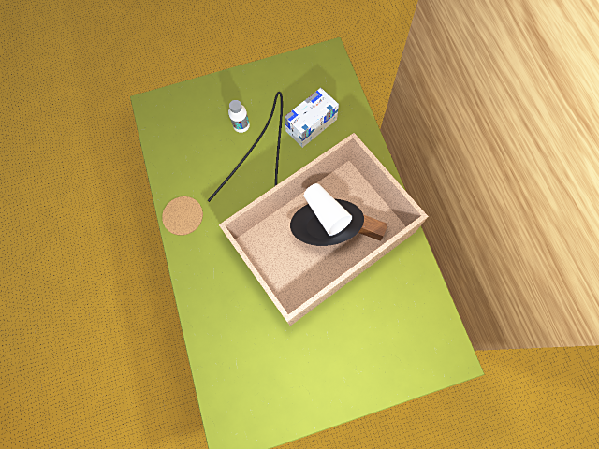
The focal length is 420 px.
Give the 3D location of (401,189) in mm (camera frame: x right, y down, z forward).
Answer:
(227, -79, 937)

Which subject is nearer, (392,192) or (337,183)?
(392,192)

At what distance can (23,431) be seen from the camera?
1.751 m

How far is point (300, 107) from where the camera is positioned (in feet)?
3.485

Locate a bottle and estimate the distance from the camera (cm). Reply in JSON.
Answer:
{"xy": [239, 116], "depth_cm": 106.3}

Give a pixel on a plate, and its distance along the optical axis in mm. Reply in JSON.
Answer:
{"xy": [316, 233], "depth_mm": 976}

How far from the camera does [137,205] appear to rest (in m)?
2.044

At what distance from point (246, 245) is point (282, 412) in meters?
0.387

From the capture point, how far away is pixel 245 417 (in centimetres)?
91.5

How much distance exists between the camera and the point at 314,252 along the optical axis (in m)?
1.020

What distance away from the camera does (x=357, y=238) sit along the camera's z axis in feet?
3.371

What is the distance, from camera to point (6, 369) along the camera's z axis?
71.97 inches

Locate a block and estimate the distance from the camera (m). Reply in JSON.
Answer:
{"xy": [373, 228], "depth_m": 0.987}

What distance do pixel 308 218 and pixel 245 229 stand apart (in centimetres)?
15.6

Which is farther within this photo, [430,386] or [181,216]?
[181,216]

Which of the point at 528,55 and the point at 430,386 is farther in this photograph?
the point at 430,386

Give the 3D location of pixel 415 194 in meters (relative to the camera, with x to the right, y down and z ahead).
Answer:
(0.465, -0.122, 1.685)

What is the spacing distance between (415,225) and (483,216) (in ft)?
1.322

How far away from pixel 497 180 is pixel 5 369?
208.3 centimetres

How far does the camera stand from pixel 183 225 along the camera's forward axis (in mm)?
1050
